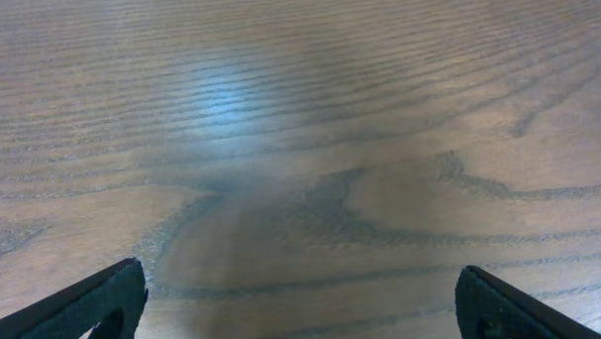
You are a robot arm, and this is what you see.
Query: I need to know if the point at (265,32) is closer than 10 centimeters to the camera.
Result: nope
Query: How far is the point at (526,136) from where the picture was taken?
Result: around 19.7 centimeters
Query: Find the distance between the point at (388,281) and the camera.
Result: around 15.8 centimeters
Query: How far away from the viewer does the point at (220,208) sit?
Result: around 16.2 centimeters
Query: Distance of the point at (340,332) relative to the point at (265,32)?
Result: around 17.6 centimeters
